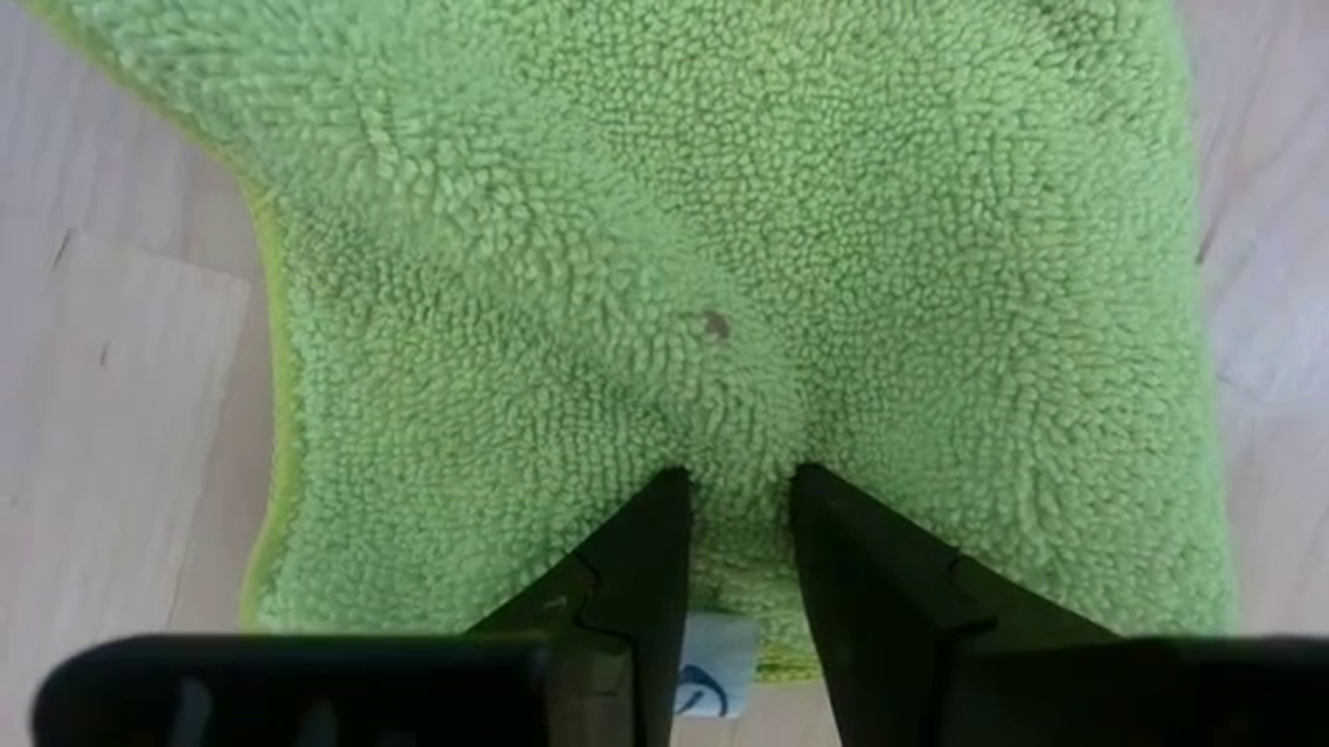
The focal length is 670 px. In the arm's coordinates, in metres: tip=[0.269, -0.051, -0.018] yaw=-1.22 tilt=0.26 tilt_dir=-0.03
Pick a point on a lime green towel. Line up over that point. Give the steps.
Lime green towel: at (731, 424)
Spot straight below the gripper: (732, 498)
Offset right in the picture ~ -0.001 m
Offset up in the picture ~ 0.013 m
Picture right, in the arm's axes = (cos(yaw), sin(yaw)) = (cos(-1.22), sin(-1.22)) = (0.344, -0.939)
Picture up, in the arm's axes = (-sin(yaw), cos(yaw)) = (0.939, 0.344)
Move = offset right * picture right + offset up * picture up = -0.001 * (0.344, -0.939) + 0.013 * (0.939, 0.344) = (0.012, 0.005) m
Target = tip + move = (0.269, -0.051) + (0.012, 0.005) = (0.281, -0.046) m
Length of the move = sqrt(0.012**2 + 0.005**2) = 0.013 m
Lined up before the move (within 0.02 m)? 0.013 < 0.02, so yes
